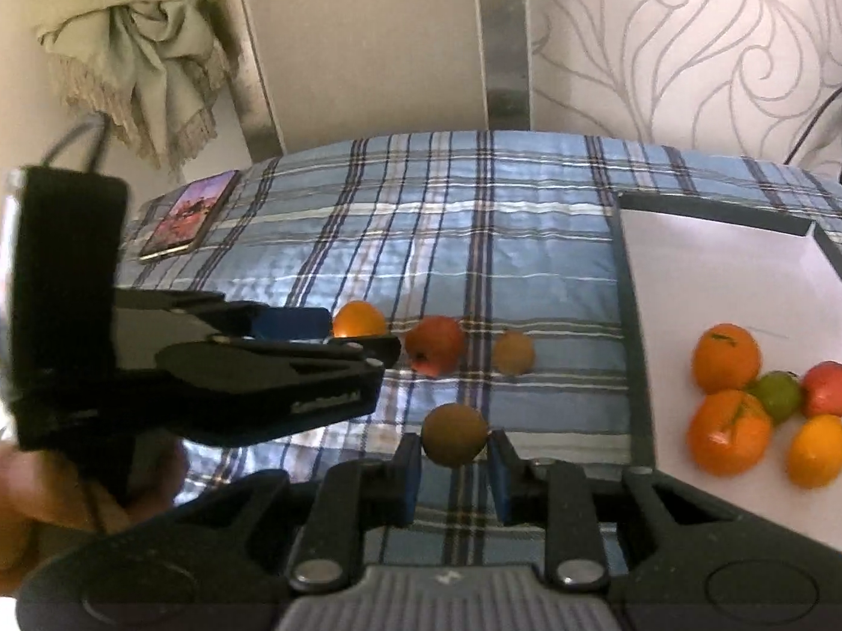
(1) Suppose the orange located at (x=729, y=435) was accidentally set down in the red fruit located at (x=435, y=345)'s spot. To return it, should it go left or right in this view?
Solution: Right
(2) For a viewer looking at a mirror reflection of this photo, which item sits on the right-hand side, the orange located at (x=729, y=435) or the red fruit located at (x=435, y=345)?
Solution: The red fruit
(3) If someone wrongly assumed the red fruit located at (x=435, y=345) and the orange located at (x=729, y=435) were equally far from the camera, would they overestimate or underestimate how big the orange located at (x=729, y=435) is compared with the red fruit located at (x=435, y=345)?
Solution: Overestimate
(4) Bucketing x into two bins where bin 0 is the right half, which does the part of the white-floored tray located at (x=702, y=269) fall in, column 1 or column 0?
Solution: Column 0
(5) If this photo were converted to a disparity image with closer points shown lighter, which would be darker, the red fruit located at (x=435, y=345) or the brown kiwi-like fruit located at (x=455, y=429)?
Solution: The red fruit
